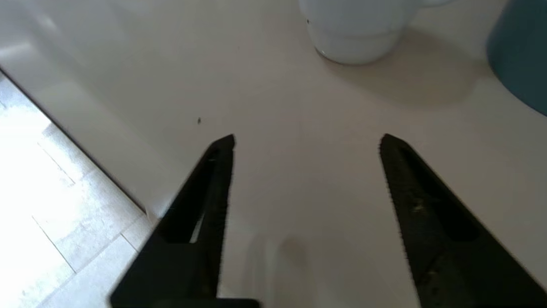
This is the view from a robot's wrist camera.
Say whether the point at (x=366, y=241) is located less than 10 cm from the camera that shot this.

No

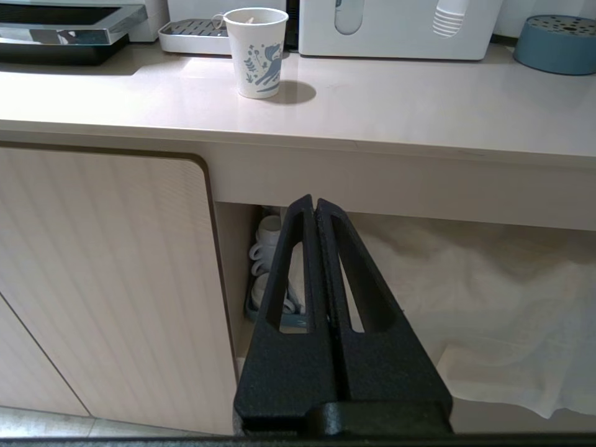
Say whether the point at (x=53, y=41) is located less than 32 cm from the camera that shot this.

No

